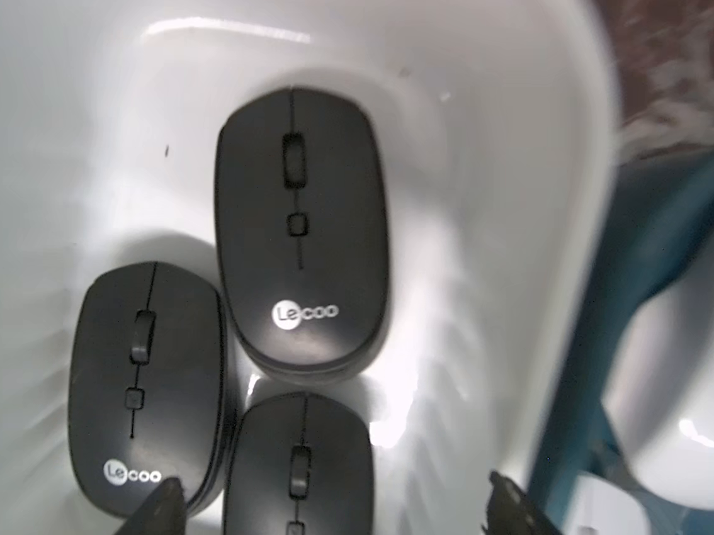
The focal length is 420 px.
What's the image-vertical offset of the white bin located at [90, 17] from the gripper's line in the wrist camera? Use cm.
Answer: 9.2 cm up
left or right for the white bin
Answer: Left
Suppose you drive the end effector forward by 5 cm. Would you still come up short of the white bin?
Answer: Yes
